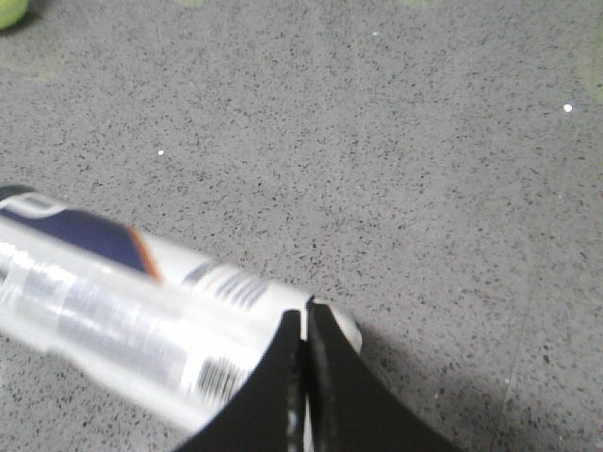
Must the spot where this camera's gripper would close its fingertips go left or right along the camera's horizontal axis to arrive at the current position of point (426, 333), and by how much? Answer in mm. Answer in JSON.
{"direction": "right", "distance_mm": 63}

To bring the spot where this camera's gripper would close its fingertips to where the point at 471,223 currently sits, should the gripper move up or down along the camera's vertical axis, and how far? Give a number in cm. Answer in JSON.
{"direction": "up", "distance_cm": 2.7}

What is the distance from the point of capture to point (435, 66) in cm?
33.8

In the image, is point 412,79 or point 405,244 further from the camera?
point 412,79

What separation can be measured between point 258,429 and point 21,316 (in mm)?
190

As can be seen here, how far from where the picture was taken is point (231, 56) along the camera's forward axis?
1.230 feet

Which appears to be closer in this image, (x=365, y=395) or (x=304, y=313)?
(x=365, y=395)

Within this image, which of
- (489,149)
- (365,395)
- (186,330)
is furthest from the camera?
(489,149)

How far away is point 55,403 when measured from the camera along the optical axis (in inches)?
9.87

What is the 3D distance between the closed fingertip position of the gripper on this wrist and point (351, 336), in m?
0.116

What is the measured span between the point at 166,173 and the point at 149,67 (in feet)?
0.374

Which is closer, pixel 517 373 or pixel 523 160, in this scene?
pixel 517 373

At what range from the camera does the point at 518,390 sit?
0.223 meters

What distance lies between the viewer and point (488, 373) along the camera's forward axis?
228mm

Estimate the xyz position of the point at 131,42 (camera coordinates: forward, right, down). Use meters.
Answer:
(0.401, -0.143, -0.148)

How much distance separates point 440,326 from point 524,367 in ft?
0.138

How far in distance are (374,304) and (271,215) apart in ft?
0.281

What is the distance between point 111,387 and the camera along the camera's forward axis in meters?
0.250

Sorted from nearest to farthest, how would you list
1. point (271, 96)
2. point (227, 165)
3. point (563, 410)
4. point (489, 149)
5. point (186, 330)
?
point (186, 330) < point (563, 410) < point (489, 149) < point (227, 165) < point (271, 96)

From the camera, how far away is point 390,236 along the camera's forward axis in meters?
0.273

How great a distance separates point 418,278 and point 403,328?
30 millimetres

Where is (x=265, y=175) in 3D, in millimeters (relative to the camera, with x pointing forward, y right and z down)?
(310, -22, -26)

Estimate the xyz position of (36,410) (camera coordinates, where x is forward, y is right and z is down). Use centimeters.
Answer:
(25.0, -14.0, 10.4)

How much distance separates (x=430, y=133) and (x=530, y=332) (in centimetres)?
13.8

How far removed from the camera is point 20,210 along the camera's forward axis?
8.84 inches

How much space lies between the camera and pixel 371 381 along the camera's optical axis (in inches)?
3.12

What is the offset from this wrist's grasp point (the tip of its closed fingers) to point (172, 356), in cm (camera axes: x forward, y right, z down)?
(6.8, -5.3, 2.4)
